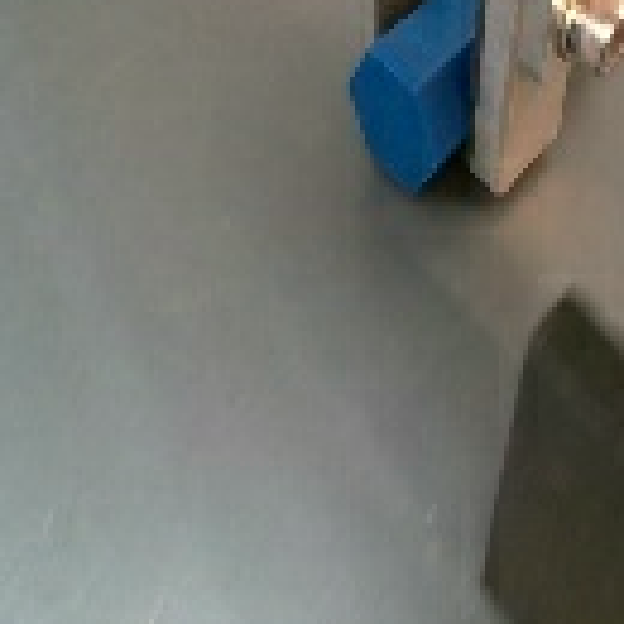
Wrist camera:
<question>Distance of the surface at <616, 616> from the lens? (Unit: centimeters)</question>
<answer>It's 7.8 centimeters away.</answer>
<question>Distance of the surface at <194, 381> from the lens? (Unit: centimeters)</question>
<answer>It's 12.9 centimeters away.</answer>
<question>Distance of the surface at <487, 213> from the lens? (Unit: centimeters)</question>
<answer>It's 14.0 centimeters away.</answer>
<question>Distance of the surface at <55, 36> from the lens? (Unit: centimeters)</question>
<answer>It's 17.2 centimeters away.</answer>
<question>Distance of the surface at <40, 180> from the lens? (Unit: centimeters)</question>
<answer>It's 15.2 centimeters away.</answer>
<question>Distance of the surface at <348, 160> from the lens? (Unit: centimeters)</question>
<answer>It's 14.9 centimeters away.</answer>
